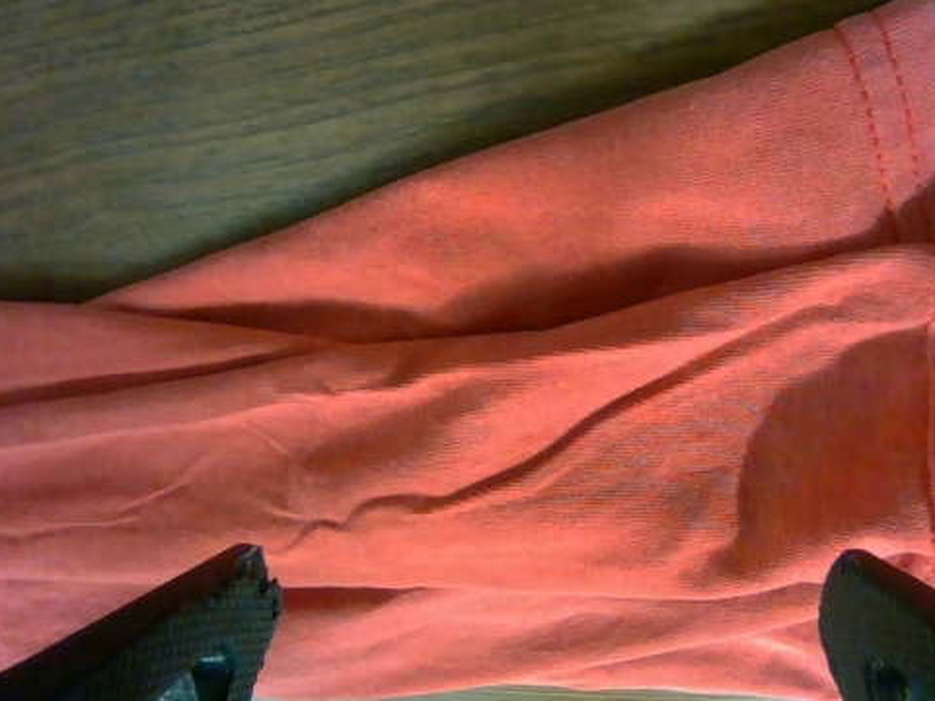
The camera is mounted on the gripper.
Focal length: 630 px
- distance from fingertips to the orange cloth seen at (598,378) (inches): 2.3
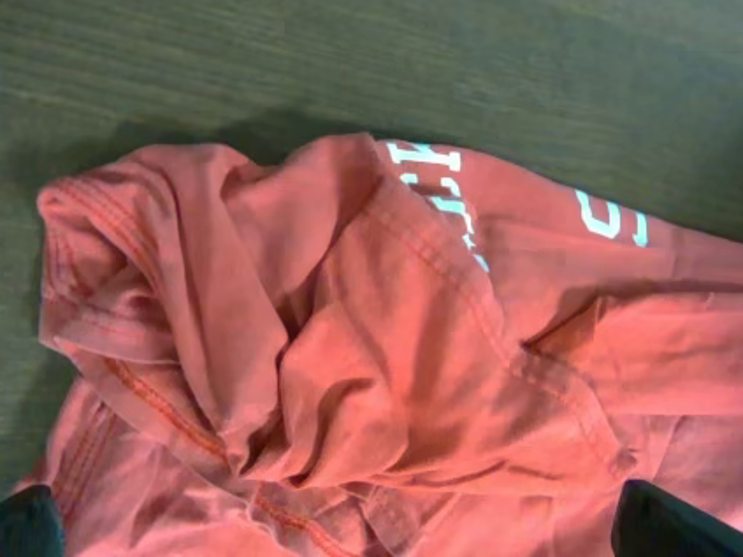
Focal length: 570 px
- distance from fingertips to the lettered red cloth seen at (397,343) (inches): 5.6
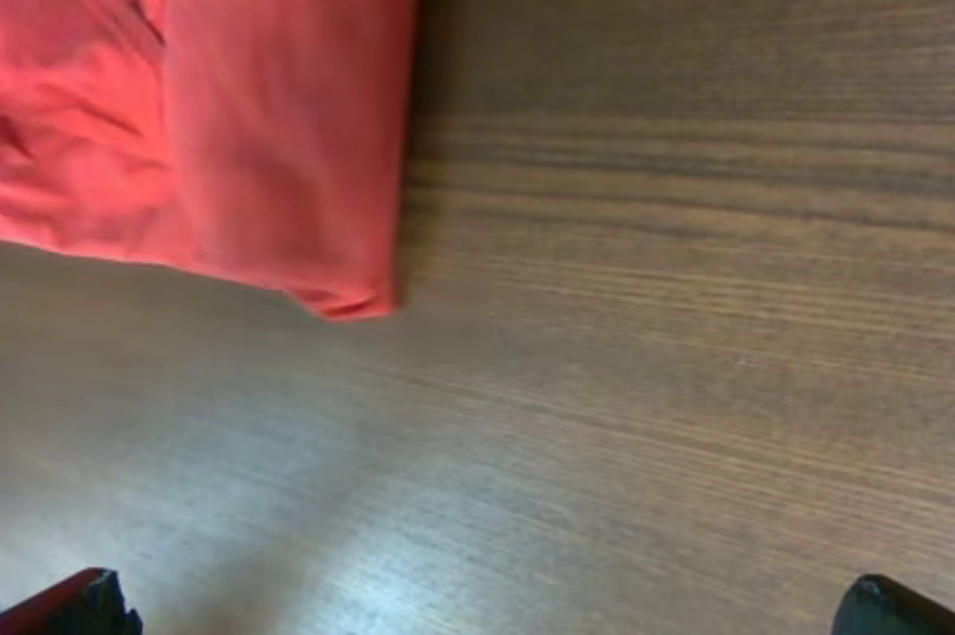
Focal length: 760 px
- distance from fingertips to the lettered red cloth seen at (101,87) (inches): 14.1
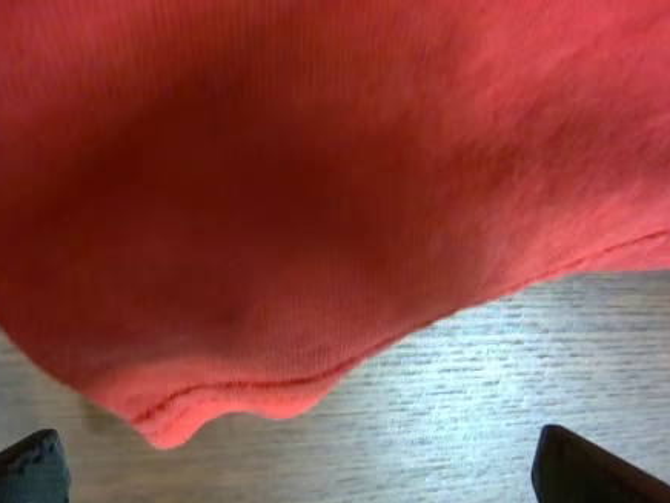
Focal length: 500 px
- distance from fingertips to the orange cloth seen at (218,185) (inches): 2.1
